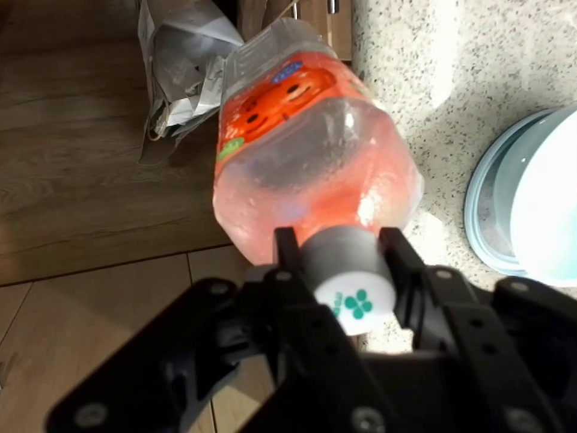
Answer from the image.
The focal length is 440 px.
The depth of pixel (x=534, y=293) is 4.8 in.
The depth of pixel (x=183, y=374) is 3.7 in.
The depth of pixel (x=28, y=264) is 46.8 in.
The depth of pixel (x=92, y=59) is 41.8 in.
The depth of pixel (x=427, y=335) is 4.7 in.
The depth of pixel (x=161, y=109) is 29.3 in.
